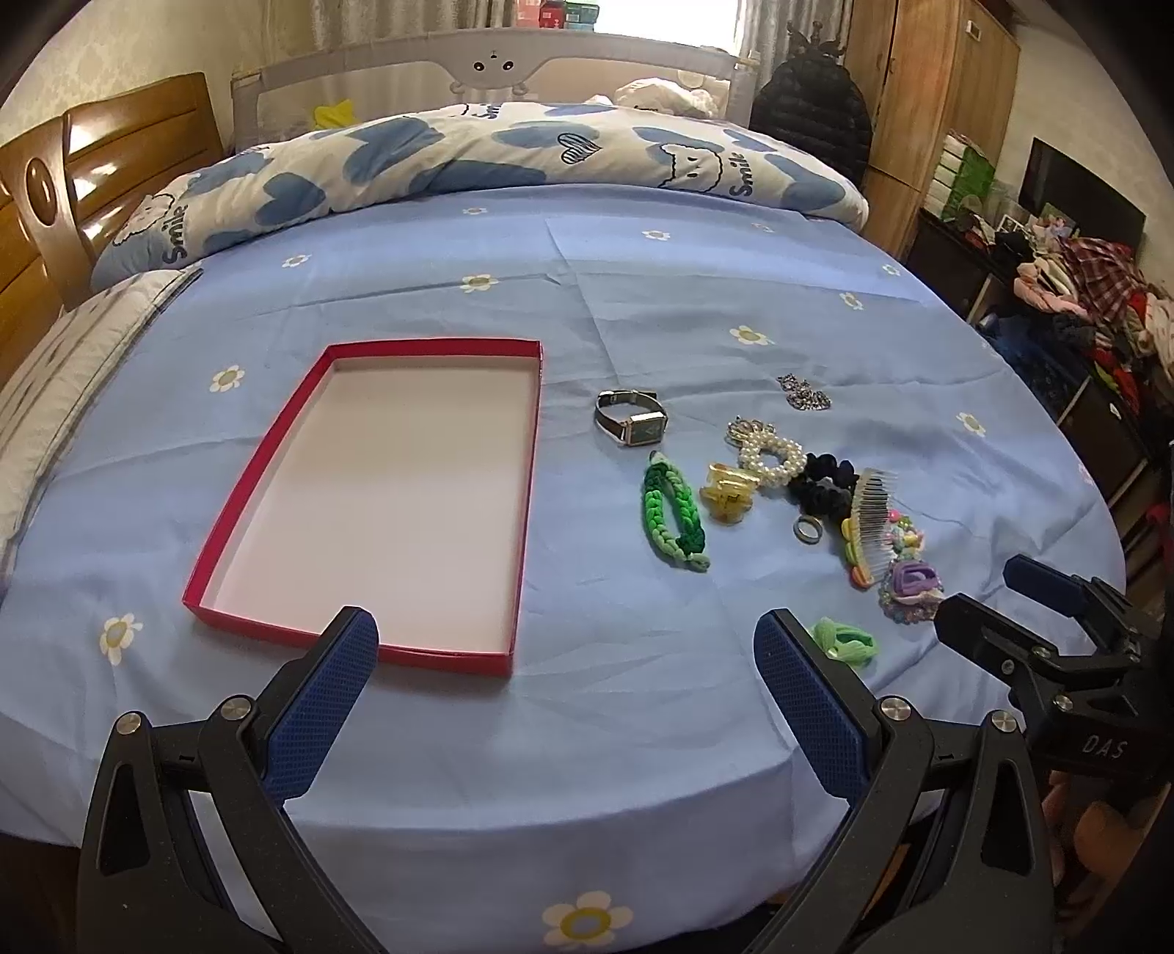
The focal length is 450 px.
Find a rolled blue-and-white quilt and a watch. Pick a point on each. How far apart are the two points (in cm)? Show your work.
Rolled blue-and-white quilt: at (478, 158), depth: about 71.5 cm
Watch: at (632, 420), depth: about 34.0 cm
Difference in the image plane: about 63.4 cm
Depth difference = 71.5 - 34.0 = 37.5 cm
Distance = sqrt(difference in the image plane^2 + depth difference^2) = sqrt(63.4^2 + 37.5^2) = 73.7 cm
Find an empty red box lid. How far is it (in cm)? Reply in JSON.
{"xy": [290, 430], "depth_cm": 32.8}
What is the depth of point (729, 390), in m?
0.41
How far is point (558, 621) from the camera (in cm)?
24.7
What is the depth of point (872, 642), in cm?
22.4
